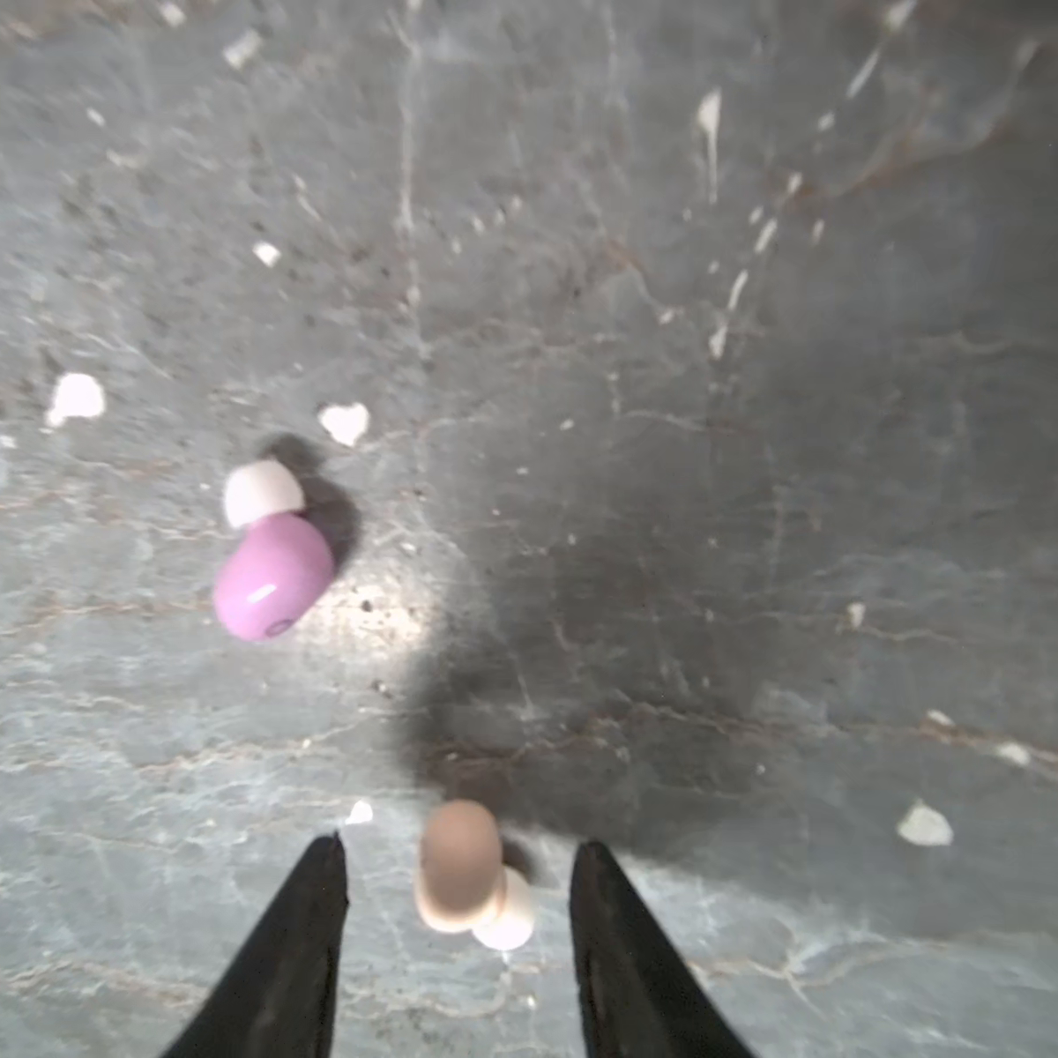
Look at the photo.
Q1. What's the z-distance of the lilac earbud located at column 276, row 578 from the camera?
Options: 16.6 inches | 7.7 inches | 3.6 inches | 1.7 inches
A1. 3.6 inches

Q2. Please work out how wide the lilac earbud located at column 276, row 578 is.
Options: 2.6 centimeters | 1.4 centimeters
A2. 1.4 centimeters

